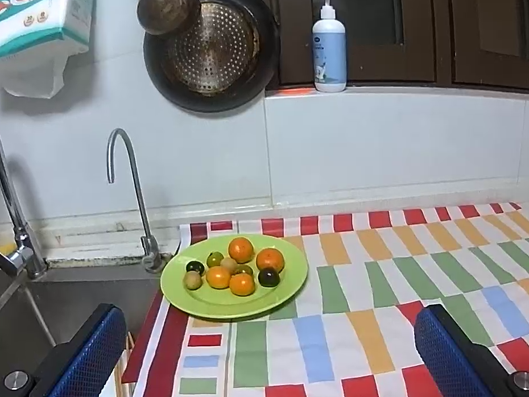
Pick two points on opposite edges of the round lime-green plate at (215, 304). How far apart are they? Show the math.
Actual size ≈ 21.7 cm
Edges: (160, 286), (307, 267)
Size in pixels = sqrt((307 - 160)^2 + (286 - 267)^2) = 148 px
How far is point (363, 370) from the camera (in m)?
0.34
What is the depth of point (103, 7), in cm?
49.6
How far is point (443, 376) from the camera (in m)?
0.09
